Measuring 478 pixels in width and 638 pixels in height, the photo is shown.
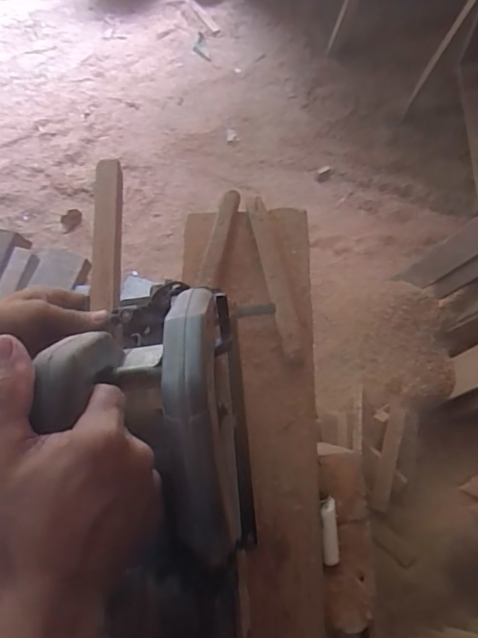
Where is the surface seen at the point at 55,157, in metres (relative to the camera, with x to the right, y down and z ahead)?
(-0.558, -0.498, 1.550)

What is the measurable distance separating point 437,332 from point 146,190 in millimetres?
955

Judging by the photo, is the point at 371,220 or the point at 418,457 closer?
the point at 418,457

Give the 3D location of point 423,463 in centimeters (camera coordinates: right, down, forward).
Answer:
(39.6, 30.6, 101.6)

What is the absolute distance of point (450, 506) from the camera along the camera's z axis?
0.964 meters

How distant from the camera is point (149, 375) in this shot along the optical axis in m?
0.376

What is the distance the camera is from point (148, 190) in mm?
1508

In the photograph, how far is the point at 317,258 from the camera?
1.382 metres

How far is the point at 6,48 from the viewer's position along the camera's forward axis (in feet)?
5.559

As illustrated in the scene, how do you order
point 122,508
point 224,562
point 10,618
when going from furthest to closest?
point 224,562 > point 122,508 > point 10,618

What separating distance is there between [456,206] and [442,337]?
62.5 centimetres

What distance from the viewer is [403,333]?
1069 millimetres

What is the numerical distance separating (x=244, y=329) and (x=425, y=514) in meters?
0.683

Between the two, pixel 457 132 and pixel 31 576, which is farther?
pixel 457 132

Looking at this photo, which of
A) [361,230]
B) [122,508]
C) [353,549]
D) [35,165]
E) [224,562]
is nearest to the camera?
[122,508]

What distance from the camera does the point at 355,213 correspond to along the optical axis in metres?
1.417

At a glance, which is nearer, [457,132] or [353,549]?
[353,549]

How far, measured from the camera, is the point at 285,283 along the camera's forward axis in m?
0.586

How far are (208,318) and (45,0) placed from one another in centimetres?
187.1

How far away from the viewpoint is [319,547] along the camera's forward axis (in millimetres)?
491

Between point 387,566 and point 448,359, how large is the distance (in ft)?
1.462

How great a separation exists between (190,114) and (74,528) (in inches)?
60.08

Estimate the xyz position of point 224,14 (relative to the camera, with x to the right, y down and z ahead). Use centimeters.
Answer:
(-4.2, -105.1, 168.6)
